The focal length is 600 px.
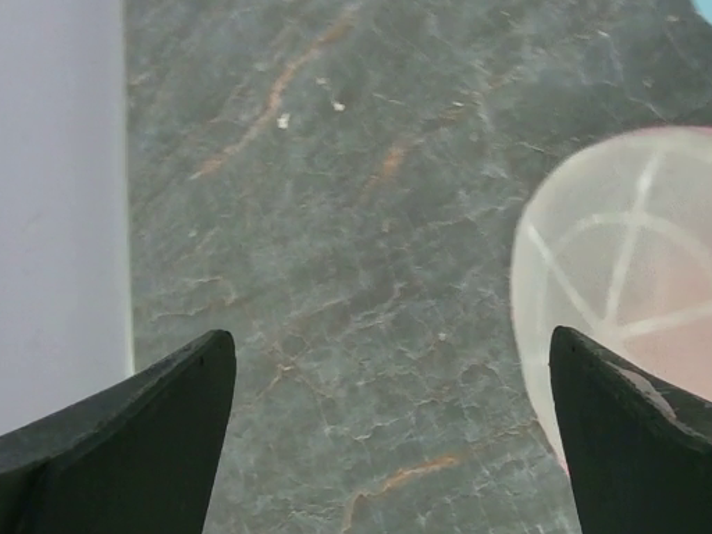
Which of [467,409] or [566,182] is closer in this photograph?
[566,182]

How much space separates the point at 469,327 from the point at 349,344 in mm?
81

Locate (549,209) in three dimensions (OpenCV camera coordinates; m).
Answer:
(0.083, -0.025, 0.251)

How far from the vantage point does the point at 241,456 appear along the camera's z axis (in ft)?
1.356

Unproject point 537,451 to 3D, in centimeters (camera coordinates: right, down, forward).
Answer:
(8.8, 8.9, 28.4)

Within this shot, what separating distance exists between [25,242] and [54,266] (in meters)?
0.030

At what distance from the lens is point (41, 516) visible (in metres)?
0.070

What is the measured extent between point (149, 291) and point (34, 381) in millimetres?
132

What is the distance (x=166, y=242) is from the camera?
479mm

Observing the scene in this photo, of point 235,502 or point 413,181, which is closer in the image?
point 413,181

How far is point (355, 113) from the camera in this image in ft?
1.201

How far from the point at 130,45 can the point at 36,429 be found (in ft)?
1.660

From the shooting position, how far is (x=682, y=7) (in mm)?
253

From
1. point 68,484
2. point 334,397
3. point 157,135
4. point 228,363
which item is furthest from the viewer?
point 157,135

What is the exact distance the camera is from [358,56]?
0.367 metres

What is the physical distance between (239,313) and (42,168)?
259 millimetres

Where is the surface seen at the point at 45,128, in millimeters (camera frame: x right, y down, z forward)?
(-275, -123, 551)

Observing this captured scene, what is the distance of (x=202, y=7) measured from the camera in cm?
46.8

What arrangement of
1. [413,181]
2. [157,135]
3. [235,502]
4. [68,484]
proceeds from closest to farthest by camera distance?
1. [68,484]
2. [413,181]
3. [235,502]
4. [157,135]

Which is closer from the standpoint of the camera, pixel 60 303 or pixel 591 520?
pixel 591 520

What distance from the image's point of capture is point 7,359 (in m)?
0.503

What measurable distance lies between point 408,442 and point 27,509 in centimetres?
28.0

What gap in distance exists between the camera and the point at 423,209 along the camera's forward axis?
332 millimetres
